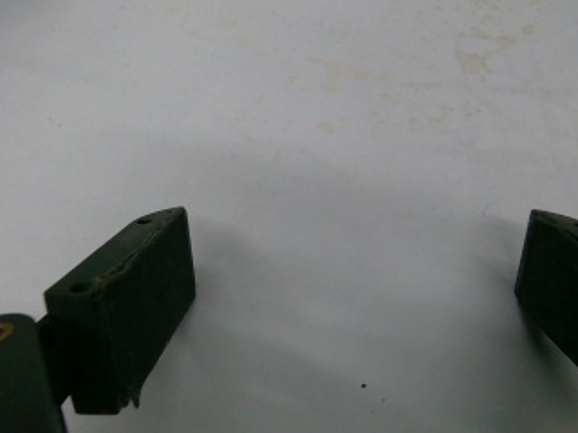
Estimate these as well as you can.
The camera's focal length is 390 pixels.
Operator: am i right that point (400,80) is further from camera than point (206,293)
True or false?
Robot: true
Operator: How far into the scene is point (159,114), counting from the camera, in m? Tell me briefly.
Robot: Maybe 0.13 m.
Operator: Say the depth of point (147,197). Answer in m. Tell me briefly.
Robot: Somewhere near 0.12 m.
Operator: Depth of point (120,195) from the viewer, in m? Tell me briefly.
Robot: Close to 0.12 m.
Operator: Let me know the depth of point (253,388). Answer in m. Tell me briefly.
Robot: Looks like 0.09 m.
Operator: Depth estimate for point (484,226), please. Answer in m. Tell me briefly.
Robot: It's roughly 0.10 m from the lens.
